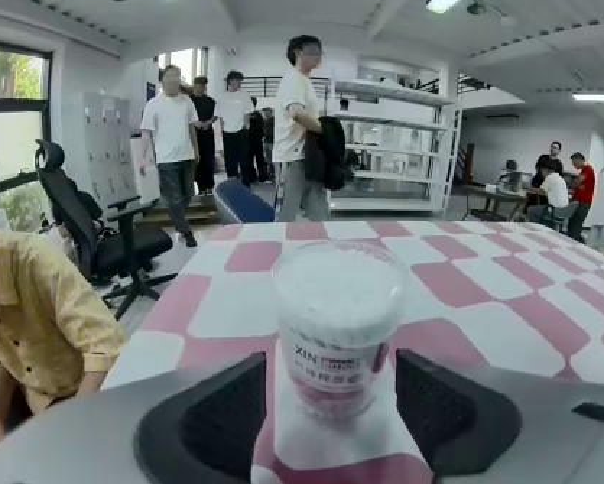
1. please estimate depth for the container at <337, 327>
about 7.0 centimeters
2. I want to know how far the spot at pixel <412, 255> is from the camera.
about 26.4 centimeters
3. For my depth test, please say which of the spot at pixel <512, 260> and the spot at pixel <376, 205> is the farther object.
the spot at pixel <376, 205>
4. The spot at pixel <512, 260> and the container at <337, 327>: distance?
about 33.6 centimeters
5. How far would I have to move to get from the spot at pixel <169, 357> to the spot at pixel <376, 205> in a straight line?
about 328.9 centimeters
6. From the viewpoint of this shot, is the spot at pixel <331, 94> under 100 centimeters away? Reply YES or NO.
NO
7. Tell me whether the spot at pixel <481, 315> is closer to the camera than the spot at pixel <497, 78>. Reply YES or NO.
YES
